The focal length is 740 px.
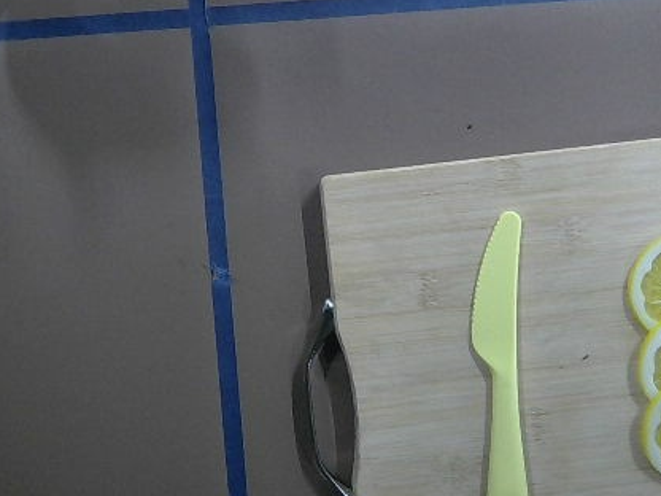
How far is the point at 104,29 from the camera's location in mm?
383

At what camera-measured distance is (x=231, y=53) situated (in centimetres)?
38.4

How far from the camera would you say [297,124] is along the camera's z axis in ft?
1.26

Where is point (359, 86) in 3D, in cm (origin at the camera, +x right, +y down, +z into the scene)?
(1.5, -8.4, 38.4)

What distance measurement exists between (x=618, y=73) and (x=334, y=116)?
15.1 centimetres

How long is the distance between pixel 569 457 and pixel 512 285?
0.09 m

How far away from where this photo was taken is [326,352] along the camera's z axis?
382 millimetres

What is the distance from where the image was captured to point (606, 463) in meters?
0.37

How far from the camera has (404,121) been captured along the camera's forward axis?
0.38 m

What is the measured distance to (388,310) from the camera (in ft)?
1.21

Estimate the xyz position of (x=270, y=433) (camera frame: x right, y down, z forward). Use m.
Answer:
(-0.031, 0.096, 0.382)

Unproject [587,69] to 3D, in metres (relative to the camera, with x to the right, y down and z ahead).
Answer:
(0.134, -0.093, 0.385)

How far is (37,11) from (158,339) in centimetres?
17.9

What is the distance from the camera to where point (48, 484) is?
0.38 meters

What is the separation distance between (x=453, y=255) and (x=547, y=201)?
55mm

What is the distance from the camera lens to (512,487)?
1.199 feet

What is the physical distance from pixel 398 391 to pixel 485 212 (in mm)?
100

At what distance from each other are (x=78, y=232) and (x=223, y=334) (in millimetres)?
91
